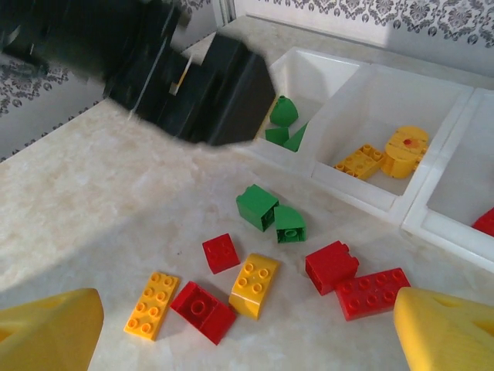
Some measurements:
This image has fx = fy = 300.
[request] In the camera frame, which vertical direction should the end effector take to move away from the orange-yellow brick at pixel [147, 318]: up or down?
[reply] up
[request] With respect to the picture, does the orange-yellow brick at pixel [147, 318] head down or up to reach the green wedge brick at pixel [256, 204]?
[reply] up
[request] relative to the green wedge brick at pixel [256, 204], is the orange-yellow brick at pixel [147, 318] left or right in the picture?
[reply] left
